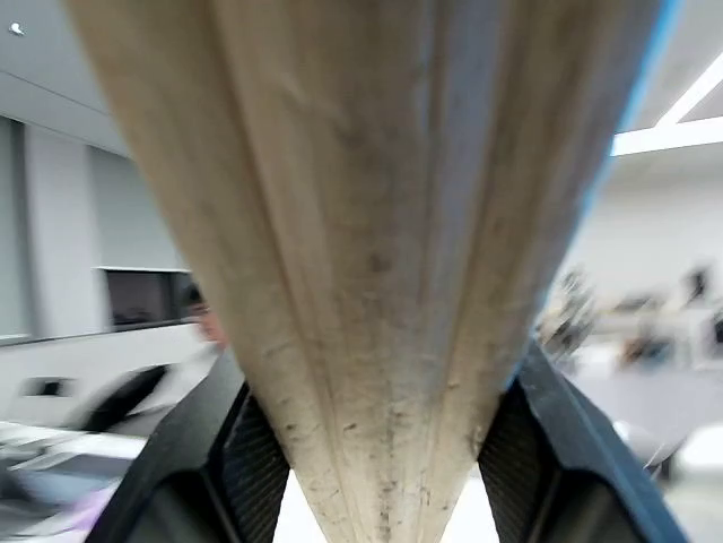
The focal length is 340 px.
Give the 3D distance separating the point at (321, 61) and the point at (516, 404).
(A) 10 centimetres
(B) 6 centimetres
Answer: (B) 6 centimetres
Give the 3D distance separating the point at (276, 480) and the point at (456, 406).
(A) 2 centimetres
(B) 4 centimetres
Answer: (B) 4 centimetres
Give the 3D distance separating the point at (376, 468) and the point at (125, 482).
(A) 9 centimetres
(B) 33 centimetres
(C) 4 centimetres
(D) 17 centimetres
Answer: (C) 4 centimetres
Please tell me the depth of the point at (516, 404) as seen from the camera.
(A) 60 centimetres
(B) 13 centimetres
(C) 28 centimetres
(D) 6 centimetres
Answer: (D) 6 centimetres
What depth would a depth sensor at the camera report for the point at (376, 468)?
(A) 11 centimetres
(B) 7 centimetres
(C) 4 centimetres
Answer: (B) 7 centimetres
Assess if the point at (321, 61) is at a larger distance from the camera than the point at (456, 406).
(A) Yes
(B) No
Answer: (B) No
Which one is closer to the lens, the point at (276, 480) or the point at (125, 482), in this image?
(A) the point at (276, 480)
(B) the point at (125, 482)
Answer: (B) the point at (125, 482)
Estimate how far from the lens the point at (277, 434) is.
(A) 14 centimetres
(B) 7 centimetres
(C) 3 centimetres
Answer: (B) 7 centimetres
